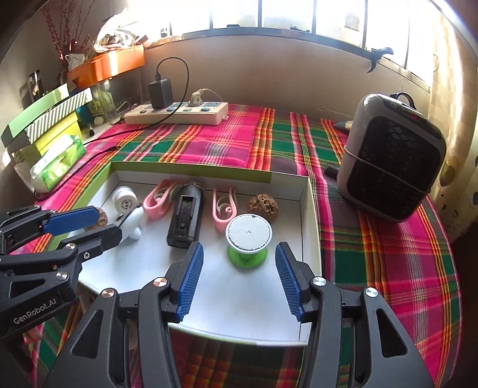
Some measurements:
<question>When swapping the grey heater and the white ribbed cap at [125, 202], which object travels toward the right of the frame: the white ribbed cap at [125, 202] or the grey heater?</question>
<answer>the white ribbed cap</answer>
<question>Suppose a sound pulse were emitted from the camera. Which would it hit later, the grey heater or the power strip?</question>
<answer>the power strip</answer>
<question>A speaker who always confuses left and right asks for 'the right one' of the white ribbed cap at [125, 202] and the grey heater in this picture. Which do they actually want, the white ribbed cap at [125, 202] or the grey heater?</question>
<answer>the white ribbed cap</answer>
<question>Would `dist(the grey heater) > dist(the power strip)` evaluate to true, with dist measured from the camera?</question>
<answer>no</answer>
